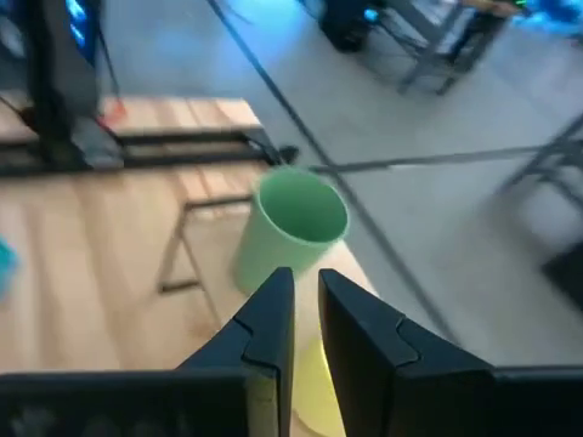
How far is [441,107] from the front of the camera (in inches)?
145.60

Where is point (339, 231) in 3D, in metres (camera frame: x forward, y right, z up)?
(0.347, 0.041, -0.011)

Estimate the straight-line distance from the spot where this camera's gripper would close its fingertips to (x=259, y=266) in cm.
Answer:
25.7

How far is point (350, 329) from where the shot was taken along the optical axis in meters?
0.08

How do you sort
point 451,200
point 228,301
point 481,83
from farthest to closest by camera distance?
point 481,83 > point 451,200 > point 228,301

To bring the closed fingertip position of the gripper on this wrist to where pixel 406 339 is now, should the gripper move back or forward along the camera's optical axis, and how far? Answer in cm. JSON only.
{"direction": "back", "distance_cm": 4.1}

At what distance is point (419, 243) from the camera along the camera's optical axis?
2332mm

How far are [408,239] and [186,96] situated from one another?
1.61 meters

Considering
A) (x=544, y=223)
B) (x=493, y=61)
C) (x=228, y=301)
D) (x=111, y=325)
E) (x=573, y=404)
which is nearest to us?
(x=573, y=404)

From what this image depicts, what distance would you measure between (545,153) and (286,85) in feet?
6.70

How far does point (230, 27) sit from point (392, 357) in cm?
355.0

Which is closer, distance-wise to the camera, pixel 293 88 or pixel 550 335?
pixel 550 335

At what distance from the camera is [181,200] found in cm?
64.0

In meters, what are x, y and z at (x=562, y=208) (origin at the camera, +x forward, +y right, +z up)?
(3.307, 2.239, 0.086)

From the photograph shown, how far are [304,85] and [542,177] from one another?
218.9 cm

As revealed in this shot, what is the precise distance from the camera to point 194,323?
0.52 m

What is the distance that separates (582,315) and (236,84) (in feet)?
8.80

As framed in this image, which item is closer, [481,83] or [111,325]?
[111,325]

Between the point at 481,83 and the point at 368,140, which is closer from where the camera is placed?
the point at 368,140

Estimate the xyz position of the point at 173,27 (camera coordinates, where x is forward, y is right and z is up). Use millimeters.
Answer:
(2878, -879, 1418)

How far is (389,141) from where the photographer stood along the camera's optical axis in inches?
116.40

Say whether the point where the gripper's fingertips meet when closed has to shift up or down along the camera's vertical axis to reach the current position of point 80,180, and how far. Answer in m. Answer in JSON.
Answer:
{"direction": "up", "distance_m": 0.077}

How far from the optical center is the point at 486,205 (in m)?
2.89

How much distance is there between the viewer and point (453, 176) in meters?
2.98

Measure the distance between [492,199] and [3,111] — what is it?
306.7 centimetres

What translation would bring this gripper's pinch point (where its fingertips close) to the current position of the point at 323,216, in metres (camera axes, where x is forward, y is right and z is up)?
(0.261, 0.023, 0.020)

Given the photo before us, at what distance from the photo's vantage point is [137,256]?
21.51 inches
